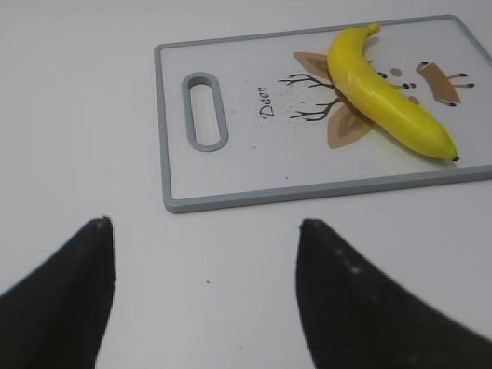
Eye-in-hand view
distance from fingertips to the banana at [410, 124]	13.4 inches
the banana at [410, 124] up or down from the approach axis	down
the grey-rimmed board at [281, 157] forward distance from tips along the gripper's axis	11.3 inches
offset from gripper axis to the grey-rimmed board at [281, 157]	right by 3.0 inches, down by 3.9 inches
